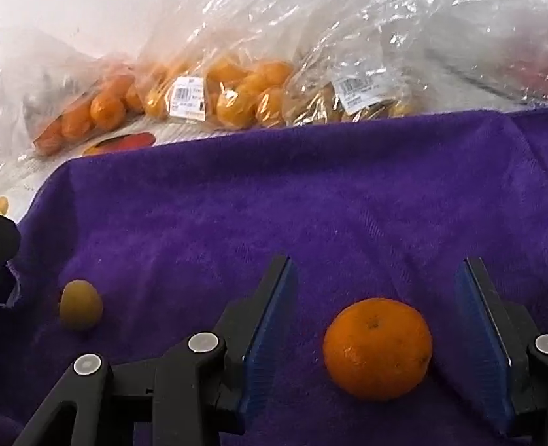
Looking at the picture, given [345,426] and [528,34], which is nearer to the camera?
[345,426]

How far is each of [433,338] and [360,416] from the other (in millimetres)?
46

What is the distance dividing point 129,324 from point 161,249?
0.176 feet

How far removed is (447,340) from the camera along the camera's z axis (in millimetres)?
155

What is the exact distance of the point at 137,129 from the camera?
392mm

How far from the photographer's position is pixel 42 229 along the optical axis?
25.4 cm

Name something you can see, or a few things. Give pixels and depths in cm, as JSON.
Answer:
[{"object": "round orange mandarin", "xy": [377, 348], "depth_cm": 13.7}]

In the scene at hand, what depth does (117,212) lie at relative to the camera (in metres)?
0.279

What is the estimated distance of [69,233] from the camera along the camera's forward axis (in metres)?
0.270

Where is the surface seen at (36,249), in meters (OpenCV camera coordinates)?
(-0.166, 0.024, 0.244)

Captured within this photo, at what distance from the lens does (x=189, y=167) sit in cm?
27.1

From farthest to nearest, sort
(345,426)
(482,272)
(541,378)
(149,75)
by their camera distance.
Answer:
(149,75)
(345,426)
(482,272)
(541,378)

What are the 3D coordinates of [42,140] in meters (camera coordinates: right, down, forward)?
(-0.253, -0.074, 0.373)

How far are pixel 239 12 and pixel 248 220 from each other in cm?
19.0

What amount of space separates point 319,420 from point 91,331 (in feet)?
0.449

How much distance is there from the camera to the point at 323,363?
0.167 meters

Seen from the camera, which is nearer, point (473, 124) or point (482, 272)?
point (482, 272)

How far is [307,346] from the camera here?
174mm
